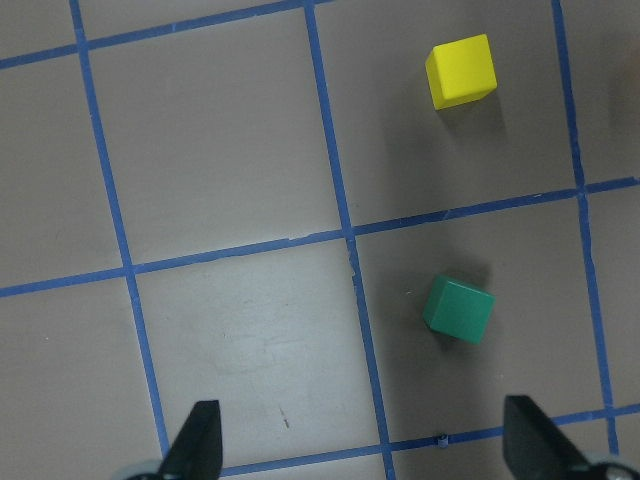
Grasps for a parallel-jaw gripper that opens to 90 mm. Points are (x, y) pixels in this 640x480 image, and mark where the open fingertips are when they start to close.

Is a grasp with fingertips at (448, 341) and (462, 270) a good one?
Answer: Yes

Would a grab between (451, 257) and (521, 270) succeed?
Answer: No

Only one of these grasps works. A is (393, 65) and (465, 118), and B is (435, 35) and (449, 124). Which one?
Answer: B

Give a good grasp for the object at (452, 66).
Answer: [[422, 47], [495, 99]]

